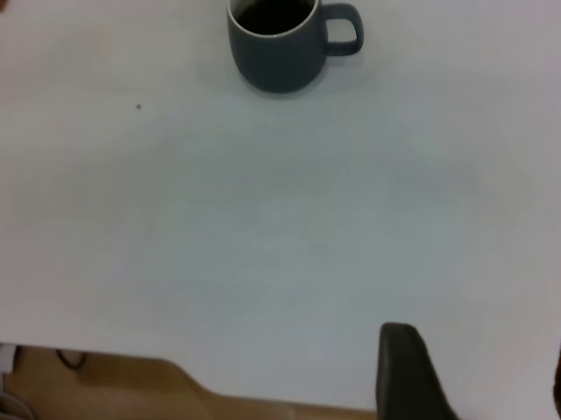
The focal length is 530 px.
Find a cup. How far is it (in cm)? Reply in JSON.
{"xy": [281, 47], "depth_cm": 45.7}
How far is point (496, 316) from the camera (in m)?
0.440
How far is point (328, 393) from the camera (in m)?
0.431
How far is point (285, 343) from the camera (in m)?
0.446
